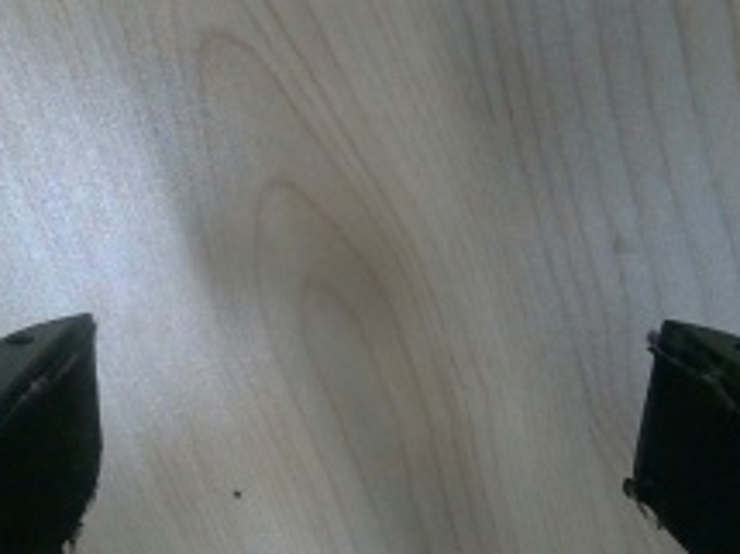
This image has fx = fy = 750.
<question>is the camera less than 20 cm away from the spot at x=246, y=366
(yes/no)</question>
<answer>Yes</answer>
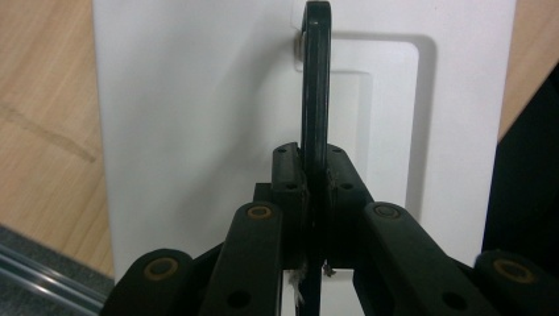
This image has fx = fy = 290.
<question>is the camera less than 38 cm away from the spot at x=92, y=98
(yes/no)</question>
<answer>Yes</answer>
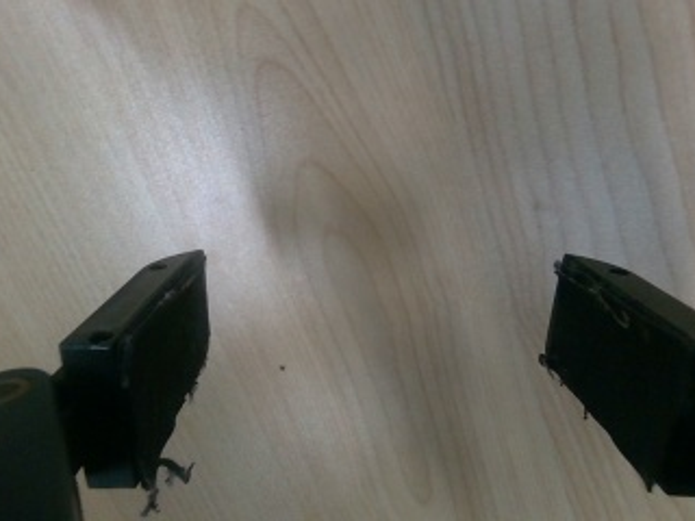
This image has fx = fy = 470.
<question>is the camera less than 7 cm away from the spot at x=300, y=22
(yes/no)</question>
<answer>No</answer>
